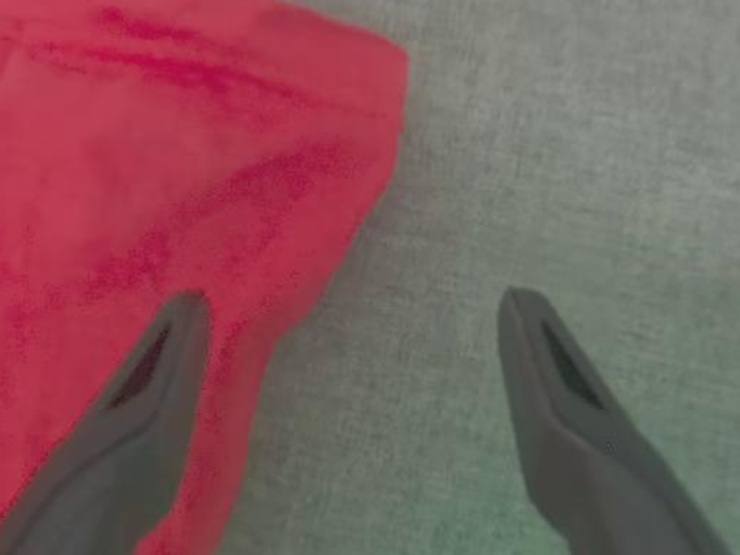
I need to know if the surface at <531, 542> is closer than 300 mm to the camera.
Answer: yes
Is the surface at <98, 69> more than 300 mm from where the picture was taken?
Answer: no
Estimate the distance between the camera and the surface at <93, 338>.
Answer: about 142 mm
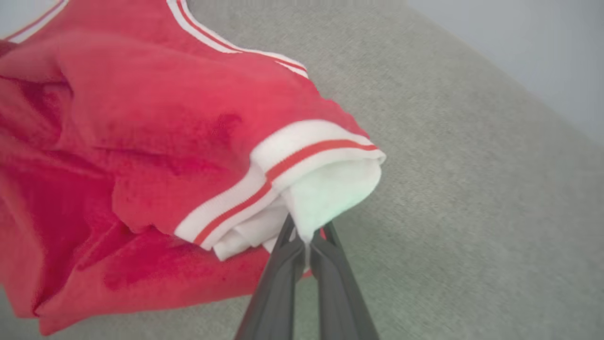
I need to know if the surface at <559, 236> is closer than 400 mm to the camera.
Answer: yes
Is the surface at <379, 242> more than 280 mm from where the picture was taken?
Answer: no
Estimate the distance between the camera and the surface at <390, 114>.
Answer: about 192 mm
